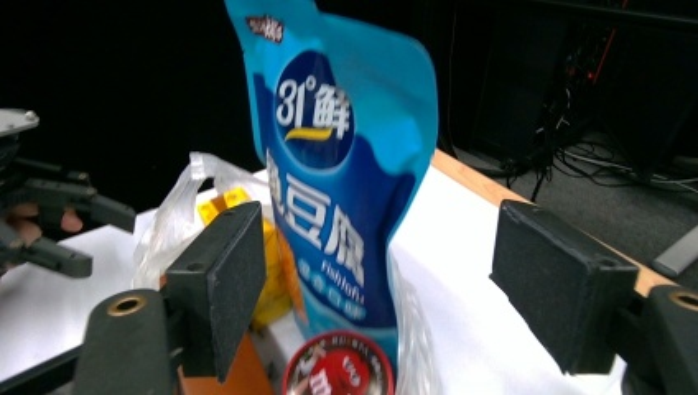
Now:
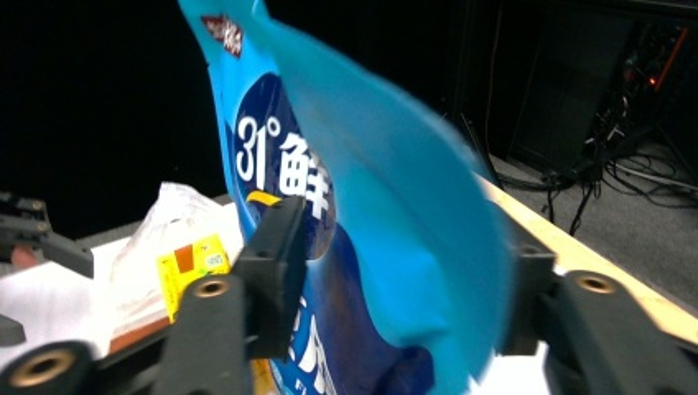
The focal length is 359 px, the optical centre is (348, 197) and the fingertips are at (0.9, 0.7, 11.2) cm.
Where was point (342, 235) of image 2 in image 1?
[359, 139]
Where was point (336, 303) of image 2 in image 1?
[356, 182]
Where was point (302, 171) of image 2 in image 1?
[329, 109]
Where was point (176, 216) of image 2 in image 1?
[209, 174]
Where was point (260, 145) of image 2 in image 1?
[300, 97]
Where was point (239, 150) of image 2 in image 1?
[280, 104]
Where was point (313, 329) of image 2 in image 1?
[337, 214]
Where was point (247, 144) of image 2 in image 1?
[288, 98]
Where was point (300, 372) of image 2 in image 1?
[325, 256]
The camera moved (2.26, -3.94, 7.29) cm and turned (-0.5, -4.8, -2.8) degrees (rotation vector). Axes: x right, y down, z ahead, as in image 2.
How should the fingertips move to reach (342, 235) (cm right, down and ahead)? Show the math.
Same point in image 1: (359, 139)
Lens distortion: small
Corrected for the turn = (359, 139) rotated by (0.5, 4.8, 2.8) degrees = (392, 137)
Shift in y = 137 − 235 = -98 px
Pixels from centre = 137 − 197 = -60 px
Depth = (focal length × move down − pixels from centre × move ahead) / shift = (359 × (-3.94) − (-60) × 7.29) / (-98) = (-1414.46 − (-437.4)) / (-98) = -977.06 / (-98) = 10.0 cm
Right of the camera = (x − centre x) × depth / focal length = (342 − 348) × 10.0 / 359 = -0.2 cm
Down from the camera = (y − centre y) × depth / focal length = (235 − 197) × 10.0 / 359 = 1.1 cm
From the fingertips = (right, down, depth) − fingertips = (-0.2, 1.1, 10.0) − (0.9, 0.7, 11.2) = (-1.1, 0.4, -1.2) cm
Between the fingers? yes
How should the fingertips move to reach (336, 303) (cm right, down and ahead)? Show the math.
Same point in image 1: (356, 182)
Lens distortion: small
Corrected for the turn = (356, 182) rotated by (0.5, 4.8, 2.8) degrees = (387, 180)
Shift in y = 180 − 303 = -123 px
Pixels from centre = 180 − 197 = -17 px
Depth = (focal length × move down − pixels from centre × move ahead) / shift = (359 × (-3.94) − (-17) × 7.29) / (-123) = (-1414.46 − (-123.93)) / (-123) = -1290.53 / (-123) = 10.5 cm
Right of the camera = (x − centre x) × depth / focal length = (336 − 348) × 10.5 / 359 = -0.4 cm
Down from the camera = (y − centre y) × depth / focal length = (303 − 197) × 10.5 / 359 = 3.1 cm
From the fingertips = (right, down, depth) − fingertips = (-0.4, 3.1, 10.5) − (0.9, 0.7, 11.2) = (-1.3, 2.4, -0.7) cm
Between the fingers? no
